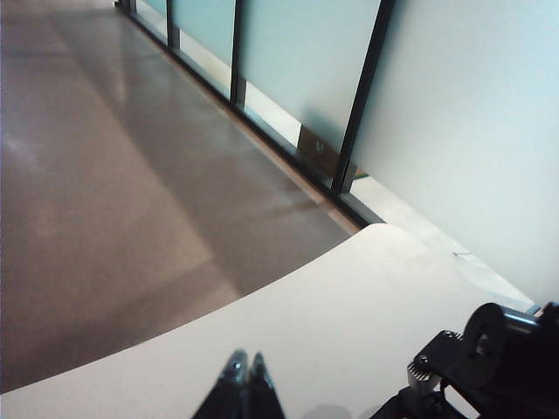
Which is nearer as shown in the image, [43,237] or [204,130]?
[43,237]

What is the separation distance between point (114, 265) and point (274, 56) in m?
1.347

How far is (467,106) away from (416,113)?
20.9 cm

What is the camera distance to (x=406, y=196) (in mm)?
1653

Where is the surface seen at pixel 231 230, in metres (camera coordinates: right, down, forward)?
(-0.244, 0.090, 1.752)

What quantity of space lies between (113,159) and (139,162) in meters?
0.129

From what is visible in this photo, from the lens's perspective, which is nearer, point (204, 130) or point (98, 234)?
point (98, 234)

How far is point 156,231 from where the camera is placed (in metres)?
1.679

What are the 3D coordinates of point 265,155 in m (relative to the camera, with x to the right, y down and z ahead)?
(-0.127, -0.319, 2.295)

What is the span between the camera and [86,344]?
1.243 meters

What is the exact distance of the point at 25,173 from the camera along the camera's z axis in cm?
185.2

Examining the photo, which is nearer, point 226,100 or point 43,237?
point 43,237

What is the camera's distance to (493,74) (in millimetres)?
1228

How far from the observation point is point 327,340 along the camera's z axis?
1.625 ft

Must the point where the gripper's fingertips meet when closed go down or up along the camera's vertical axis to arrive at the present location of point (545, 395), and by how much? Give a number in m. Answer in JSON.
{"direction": "down", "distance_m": 0.075}

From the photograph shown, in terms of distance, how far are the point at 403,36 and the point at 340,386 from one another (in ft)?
4.424

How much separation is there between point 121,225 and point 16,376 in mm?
687

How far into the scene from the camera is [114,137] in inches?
86.90

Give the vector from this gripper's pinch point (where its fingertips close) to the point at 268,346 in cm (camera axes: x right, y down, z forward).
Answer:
(-1.3, 12.6, 38.2)

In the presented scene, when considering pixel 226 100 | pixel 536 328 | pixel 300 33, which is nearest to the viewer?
pixel 536 328

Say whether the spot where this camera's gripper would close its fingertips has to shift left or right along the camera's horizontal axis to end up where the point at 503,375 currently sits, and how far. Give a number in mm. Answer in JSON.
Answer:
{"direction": "right", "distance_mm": 142}

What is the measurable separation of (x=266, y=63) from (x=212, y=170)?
0.681m

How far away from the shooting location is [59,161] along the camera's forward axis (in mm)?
1964

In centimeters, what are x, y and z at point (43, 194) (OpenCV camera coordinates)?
(-107.5, -7.3, 176.0)

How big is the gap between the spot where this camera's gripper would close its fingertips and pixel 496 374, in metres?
0.213

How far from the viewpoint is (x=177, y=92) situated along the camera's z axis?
278.1cm

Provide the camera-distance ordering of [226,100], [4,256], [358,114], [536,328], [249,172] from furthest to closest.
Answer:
[226,100], [249,172], [358,114], [4,256], [536,328]
